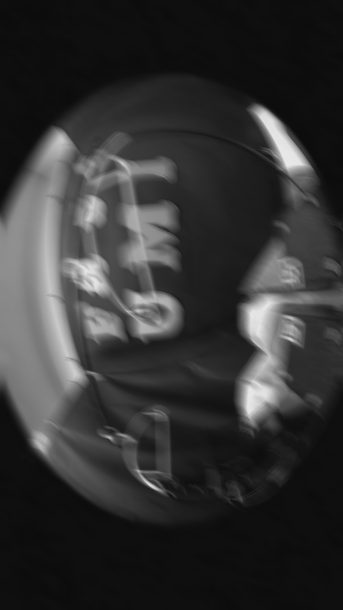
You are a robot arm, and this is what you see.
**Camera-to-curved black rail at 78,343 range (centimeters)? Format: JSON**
{"value_cm": 28}

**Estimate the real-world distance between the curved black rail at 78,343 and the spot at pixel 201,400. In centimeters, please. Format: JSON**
{"value_cm": 91}

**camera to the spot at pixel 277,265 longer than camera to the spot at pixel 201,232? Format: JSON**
{"value": false}

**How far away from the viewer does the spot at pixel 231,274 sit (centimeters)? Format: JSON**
{"value_cm": 82}

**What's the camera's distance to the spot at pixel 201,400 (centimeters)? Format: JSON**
{"value_cm": 85}

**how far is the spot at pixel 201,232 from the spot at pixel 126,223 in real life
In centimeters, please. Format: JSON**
{"value_cm": 49}

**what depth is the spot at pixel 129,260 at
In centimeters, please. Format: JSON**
{"value_cm": 82}

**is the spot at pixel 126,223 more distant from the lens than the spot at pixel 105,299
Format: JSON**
{"value": false}

